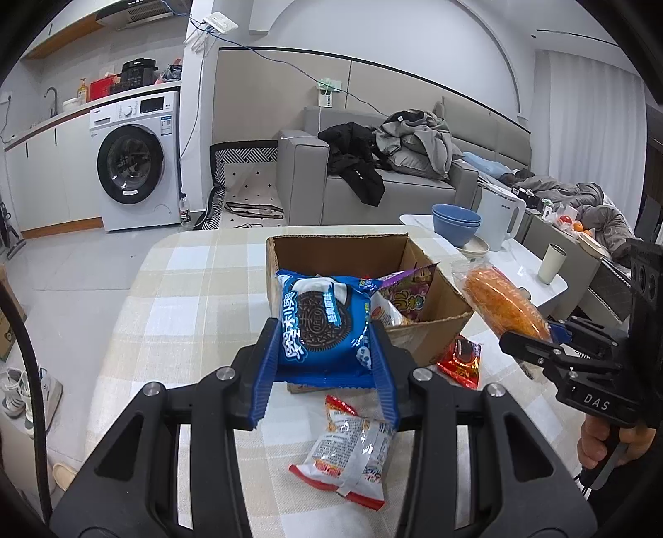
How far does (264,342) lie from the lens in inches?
3.68

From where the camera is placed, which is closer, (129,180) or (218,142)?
(129,180)

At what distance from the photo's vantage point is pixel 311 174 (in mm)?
1380

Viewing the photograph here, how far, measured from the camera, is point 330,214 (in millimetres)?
1552

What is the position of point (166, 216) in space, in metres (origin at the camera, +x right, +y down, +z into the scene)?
(-1.096, -0.304, 1.509)

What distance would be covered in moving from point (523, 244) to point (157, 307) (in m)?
1.703

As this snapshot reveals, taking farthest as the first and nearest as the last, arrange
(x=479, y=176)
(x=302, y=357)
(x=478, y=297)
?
1. (x=479, y=176)
2. (x=478, y=297)
3. (x=302, y=357)

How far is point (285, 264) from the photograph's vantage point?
35.6cm

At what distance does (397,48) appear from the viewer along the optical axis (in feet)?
5.877

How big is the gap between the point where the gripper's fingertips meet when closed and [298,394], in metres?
0.198

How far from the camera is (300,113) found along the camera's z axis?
1.980 m

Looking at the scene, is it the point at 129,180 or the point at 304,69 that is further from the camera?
the point at 304,69

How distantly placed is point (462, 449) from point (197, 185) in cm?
179.7

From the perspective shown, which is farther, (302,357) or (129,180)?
(129,180)

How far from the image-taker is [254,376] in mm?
74

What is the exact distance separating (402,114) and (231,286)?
6.552ft

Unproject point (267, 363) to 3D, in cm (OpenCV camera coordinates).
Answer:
(-2.0, 3.7, 8.5)

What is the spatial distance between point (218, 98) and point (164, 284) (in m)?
2.040

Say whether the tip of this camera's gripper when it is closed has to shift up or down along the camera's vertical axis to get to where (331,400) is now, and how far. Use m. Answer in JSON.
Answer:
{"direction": "down", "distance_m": 0.120}

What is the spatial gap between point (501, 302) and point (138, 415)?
21.5 cm

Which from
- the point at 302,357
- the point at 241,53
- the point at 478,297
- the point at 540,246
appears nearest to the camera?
the point at 302,357

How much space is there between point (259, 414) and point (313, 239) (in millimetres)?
289

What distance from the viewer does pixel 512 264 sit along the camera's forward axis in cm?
83.4

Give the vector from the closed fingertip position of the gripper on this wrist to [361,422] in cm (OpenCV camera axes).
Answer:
(3.9, 13.4, 9.1)

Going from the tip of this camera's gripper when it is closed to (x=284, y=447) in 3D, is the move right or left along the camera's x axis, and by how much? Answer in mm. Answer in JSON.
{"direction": "left", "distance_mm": 42}

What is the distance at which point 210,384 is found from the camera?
6.7cm

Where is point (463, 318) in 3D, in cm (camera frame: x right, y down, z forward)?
(15.7, 6.6, 25.0)
